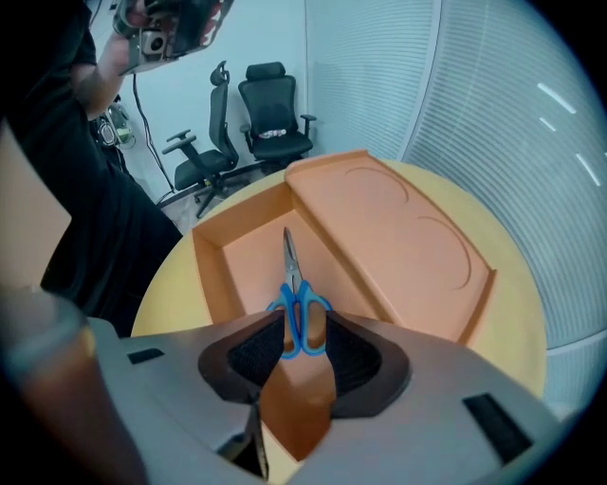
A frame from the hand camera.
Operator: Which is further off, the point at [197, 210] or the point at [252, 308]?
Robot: the point at [197, 210]
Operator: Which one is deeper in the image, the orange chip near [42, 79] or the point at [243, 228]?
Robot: not in frame
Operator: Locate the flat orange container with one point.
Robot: [384, 224]
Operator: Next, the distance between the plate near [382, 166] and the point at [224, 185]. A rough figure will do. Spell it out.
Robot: no plate visible
